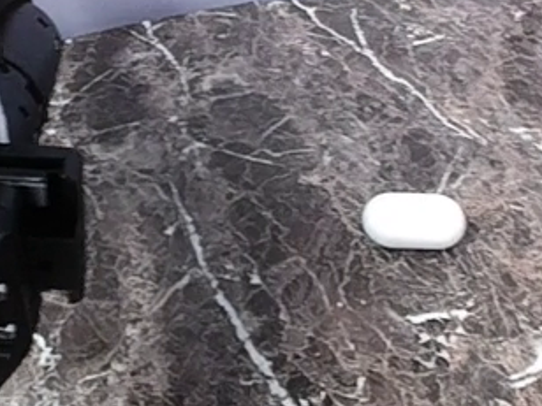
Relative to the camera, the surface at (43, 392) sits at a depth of 313 millimeters.
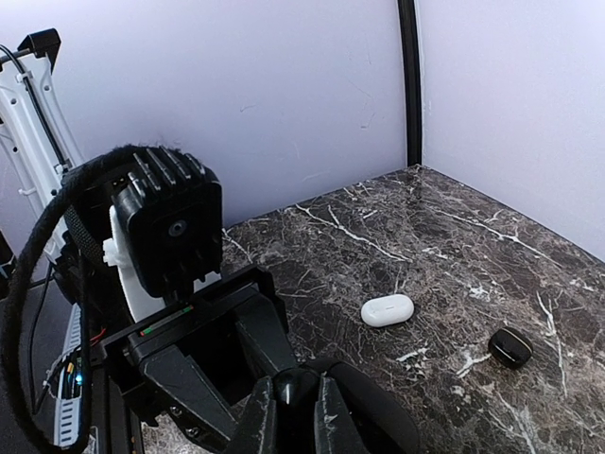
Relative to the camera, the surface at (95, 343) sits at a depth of 390 millimeters.
